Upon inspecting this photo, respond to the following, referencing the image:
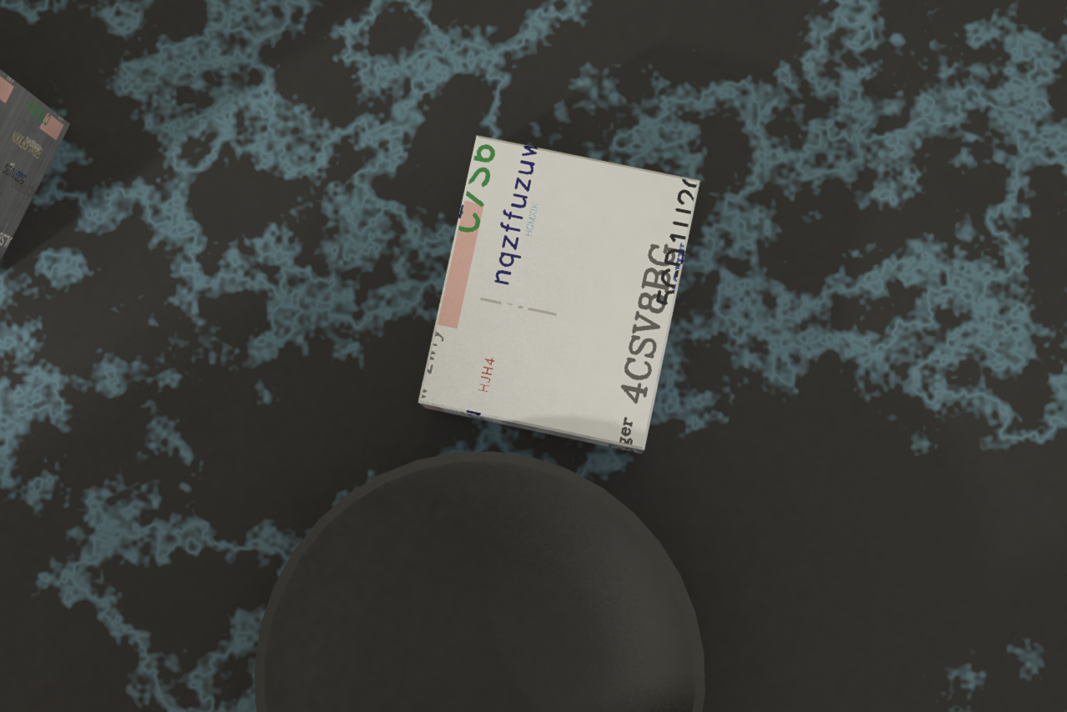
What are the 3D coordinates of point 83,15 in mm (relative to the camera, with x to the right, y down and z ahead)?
(-154, -116, 589)

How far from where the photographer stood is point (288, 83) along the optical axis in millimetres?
584

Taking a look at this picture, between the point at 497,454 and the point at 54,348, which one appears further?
the point at 54,348

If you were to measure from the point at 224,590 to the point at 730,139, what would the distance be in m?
0.225

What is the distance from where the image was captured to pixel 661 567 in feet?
1.739

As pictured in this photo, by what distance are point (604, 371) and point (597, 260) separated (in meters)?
0.035

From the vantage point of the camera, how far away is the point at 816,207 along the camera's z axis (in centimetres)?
57.4

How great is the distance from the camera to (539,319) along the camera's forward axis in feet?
1.790

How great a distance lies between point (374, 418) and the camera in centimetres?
57.2

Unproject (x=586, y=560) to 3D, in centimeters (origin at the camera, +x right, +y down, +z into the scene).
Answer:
(1.7, 6.6, 55.5)

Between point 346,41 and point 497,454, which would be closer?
point 497,454

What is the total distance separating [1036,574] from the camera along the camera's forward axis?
56.0 cm

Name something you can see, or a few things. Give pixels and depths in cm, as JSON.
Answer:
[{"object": "box", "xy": [559, 294], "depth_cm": 54.6}]

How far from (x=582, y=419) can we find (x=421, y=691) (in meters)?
0.104

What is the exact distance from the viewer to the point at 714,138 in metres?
0.577

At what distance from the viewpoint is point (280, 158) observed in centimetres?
58.1
